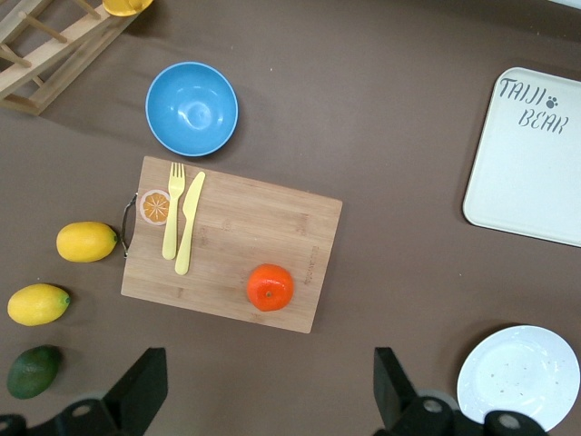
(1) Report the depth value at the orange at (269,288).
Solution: About 53.9 cm.
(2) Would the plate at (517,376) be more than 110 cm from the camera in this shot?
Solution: no
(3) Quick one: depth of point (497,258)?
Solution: Point (497,258) sits about 62.1 cm away.
